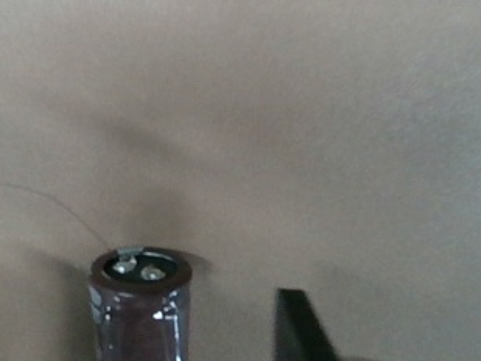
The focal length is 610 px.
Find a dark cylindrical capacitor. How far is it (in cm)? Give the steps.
Pixel: (140, 355)
Edges: (98, 357), (187, 357)
Size in pixels = 187 - 98 = 89 px
Real size ≈ 2.6 cm
Distance from the camera = focal length × real size / size in pixels = 610 × 2.6 / 89 = 17.8 cm
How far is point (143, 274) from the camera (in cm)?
17.2
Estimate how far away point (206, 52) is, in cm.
17.5
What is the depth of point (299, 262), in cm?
18.5
